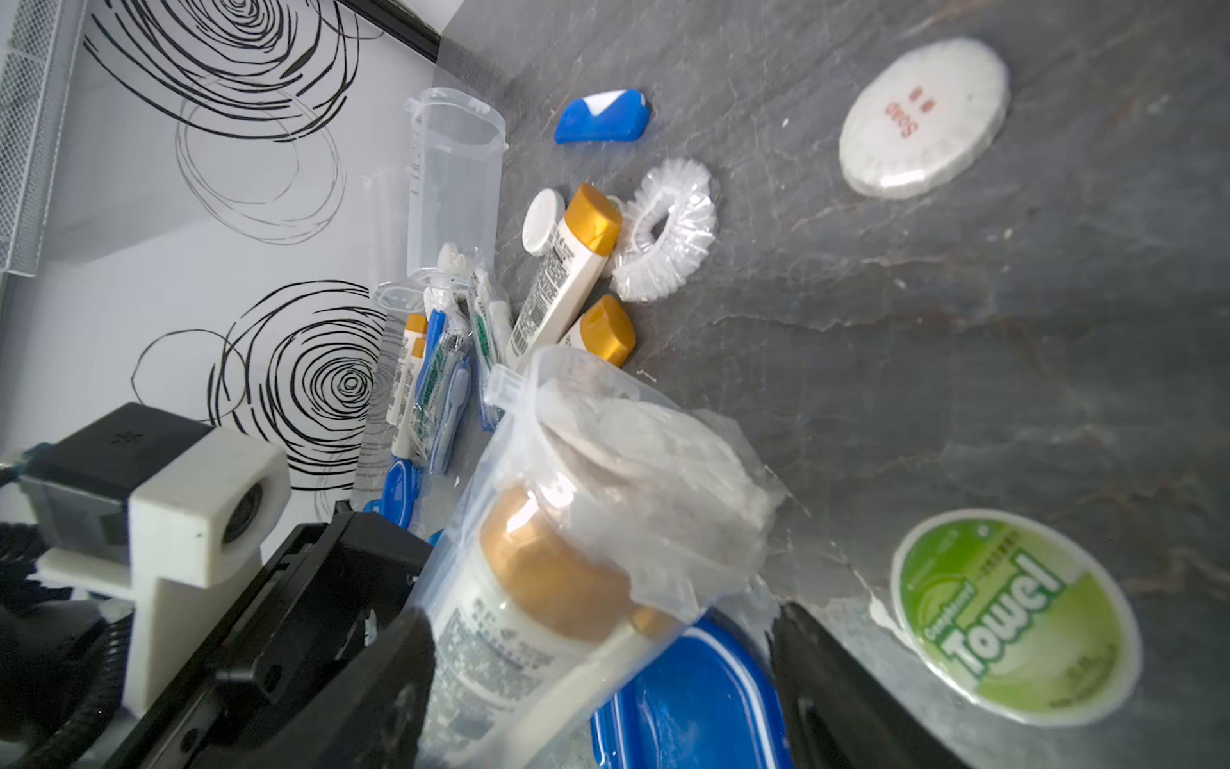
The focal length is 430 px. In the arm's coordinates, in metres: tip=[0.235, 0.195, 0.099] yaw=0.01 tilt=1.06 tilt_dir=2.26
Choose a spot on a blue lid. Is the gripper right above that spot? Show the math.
Blue lid: at (694, 700)
Going straight down, the gripper lands at: (625, 623)
Gap right in the picture ≈ -0.048 m (measured in the arm's xy plane; from this camera angle, the point appears right of the landing spot)
Gap up in the picture ≈ -0.045 m
Picture right, in the arm's axes = (cos(yaw), sin(yaw)) = (cos(0.01), sin(0.01)) = (1.000, 0.010)
Picture up, in the arm's axes = (-sin(yaw), cos(yaw)) = (-0.010, 1.000)
Move = gap right × picture right + gap up × picture up = -0.048 × (1.000, 0.010) + (-0.045) × (-0.010, 1.000) = (-0.048, -0.045) m
Target = tip + move = (0.235, 0.195) + (-0.048, -0.045) = (0.187, 0.150) m
Length of the move = √((-0.048)² + (-0.045)²) = 0.066 m
Lined up (within 0.02 m)? 0.066 ≥ 0.02, so no
